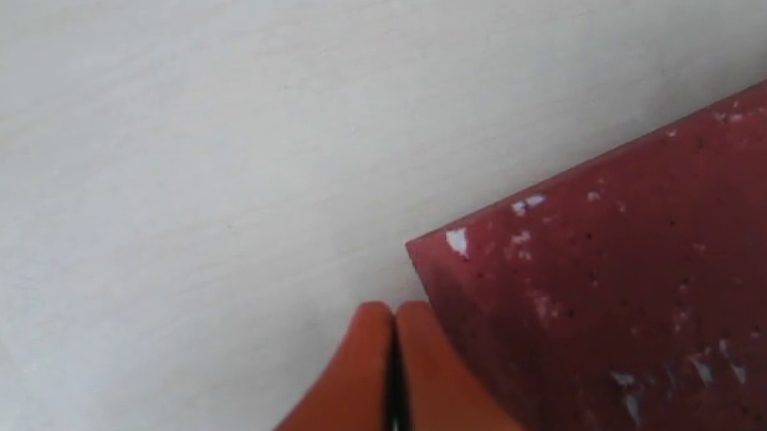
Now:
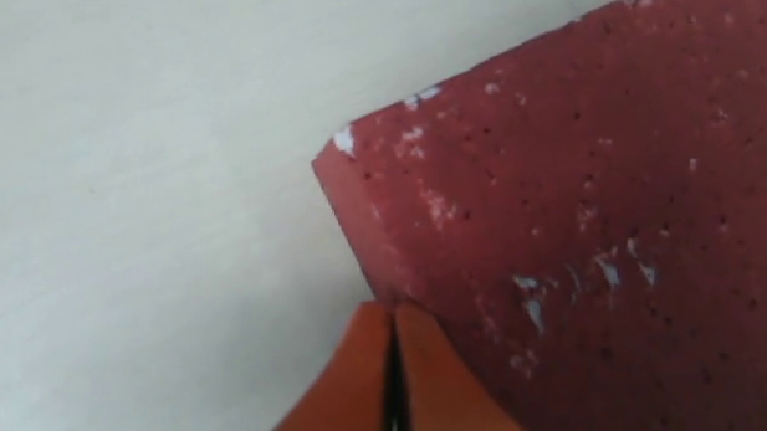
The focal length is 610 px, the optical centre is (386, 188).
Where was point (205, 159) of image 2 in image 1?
[356, 201]
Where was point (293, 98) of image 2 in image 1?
[434, 152]
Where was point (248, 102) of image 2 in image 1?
[394, 153]
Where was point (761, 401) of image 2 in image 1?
out of view
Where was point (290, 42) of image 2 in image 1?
[434, 102]
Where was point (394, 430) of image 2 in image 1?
on the gripper
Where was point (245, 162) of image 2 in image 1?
[389, 206]
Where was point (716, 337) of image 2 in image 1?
out of view
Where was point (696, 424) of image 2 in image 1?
out of view
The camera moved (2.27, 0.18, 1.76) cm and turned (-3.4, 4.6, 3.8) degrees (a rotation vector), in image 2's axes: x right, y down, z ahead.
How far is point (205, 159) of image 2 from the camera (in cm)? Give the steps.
Match in image 1: (356, 201)
Lens distortion: small
With the camera's turn undone = (356, 201) rotated by (3.4, -4.6, -3.8) degrees = (306, 168)
Parallax in x = 306 - 205 = 101 px
Pixels from centre = 306 - 386 = -80 px
Depth = (focal length × move right - pixels from centre × move ahead) / parallax = (610 × 2.27 - (-80) × 1.76) / 101 = (1384.7 - (-140.8)) / 101 = 1525.5 / 101 = 15.1 cm
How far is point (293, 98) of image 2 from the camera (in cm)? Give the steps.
Match in image 1: (434, 152)
Lens distortion: small
With the camera's turn undone = (434, 152) rotated by (3.4, -4.6, -3.8) degrees = (381, 114)
Parallax in x = 381 - 293 = 88 px
Pixels from centre = 381 - 386 = -5 px
Depth = (focal length × move right - pixels from centre × move ahead) / parallax = (610 × 2.27 - (-5) × 1.76) / 88 = (1384.7 - (-8.8)) / 88 = 1393.5 / 88 = 15.8 cm
